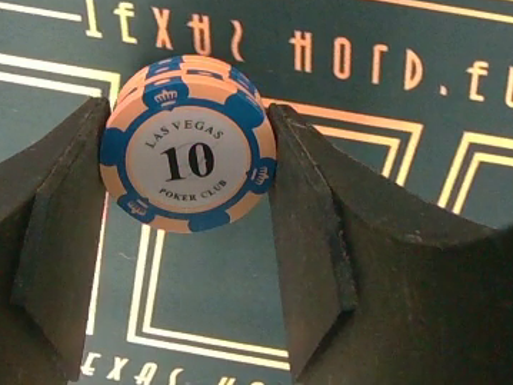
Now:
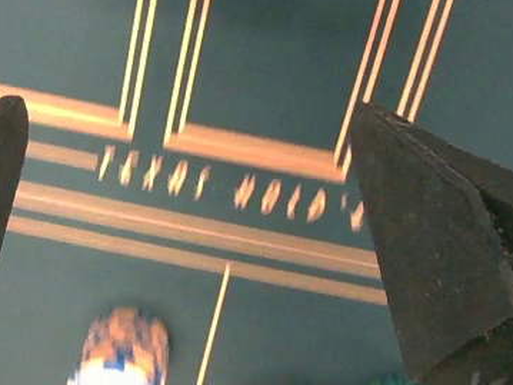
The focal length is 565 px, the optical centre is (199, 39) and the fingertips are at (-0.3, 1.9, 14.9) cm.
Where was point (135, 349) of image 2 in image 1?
out of view
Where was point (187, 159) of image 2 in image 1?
[156, 360]
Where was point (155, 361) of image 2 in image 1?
out of view
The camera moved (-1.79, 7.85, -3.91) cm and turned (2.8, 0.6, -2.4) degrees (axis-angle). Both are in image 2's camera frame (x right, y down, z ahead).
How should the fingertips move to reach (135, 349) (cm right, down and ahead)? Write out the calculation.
Same point in image 1: out of view, so can't triangulate
Estimated depth ≈ 24.7 cm
Right of the camera ≈ -2.9 cm
Down from the camera ≈ 13.7 cm
From the fingertips = (right, down, depth) − fingertips = (-2.9, 13.7, 24.7) − (-0.3, 1.9, 14.9) = (-2.6, 11.8, 9.8) cm
If I closed now, would that point be between the fingertips? no
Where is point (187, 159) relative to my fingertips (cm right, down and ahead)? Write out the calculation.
Same point in image 1: (156, 360)
Lens distortion: small
With the camera's turn undone = (156, 360) rotated by (-2.8, -0.6, 2.4) degrees = (134, 396)
Shift in y = 396 − 159 = 237 px
Pixels from centre = 396 − 39 = 357 px
Depth = (focal length × move down − pixels from centre × move ahead) ÷ shift = (565 × 7.85 − 357 × (-3.91)) ÷ 237 = (4435.25 − (-1395.87)) ÷ 237 = 5831.12 ÷ 237 = 24.6 cm
Right of the camera = (x − centre x) × depth ÷ focal length = (187 − 199) × 24.6 ÷ 565 = -0.5 cm
Down from the camera = (y − centre y) × depth ÷ focal length = (159 − 39) × 24.6 ÷ 565 = 5.2 cm
From the fingertips = (right, down, depth) − fingertips = (-0.5, 5.2, 24.6) − (-0.3, 1.9, 14.9) = (-0.2, 3.3, 9.7) cm
If I closed now, would that point be between the fingertips? no
